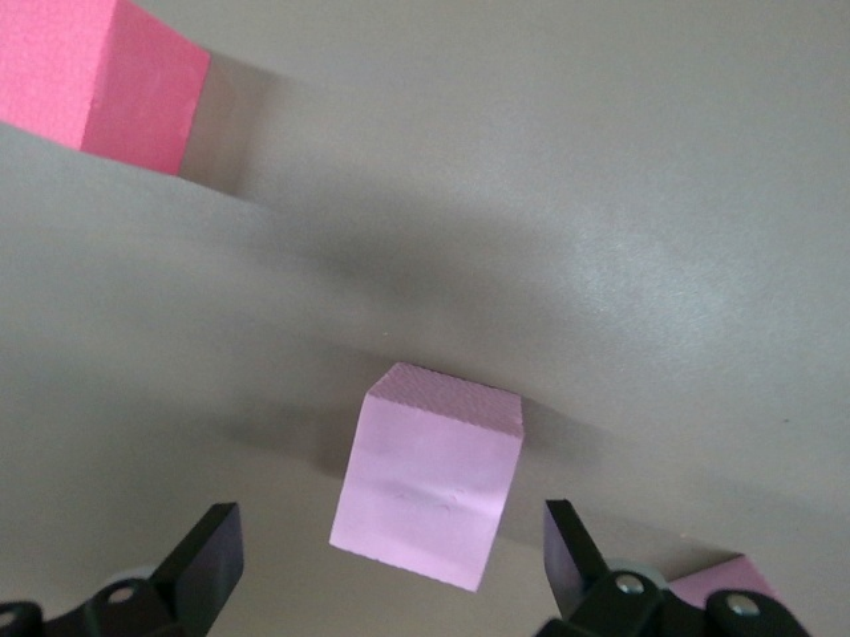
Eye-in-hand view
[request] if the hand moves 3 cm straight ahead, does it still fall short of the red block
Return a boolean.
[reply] True
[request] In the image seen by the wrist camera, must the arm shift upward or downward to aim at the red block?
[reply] Up
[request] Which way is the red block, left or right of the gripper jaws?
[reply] Left
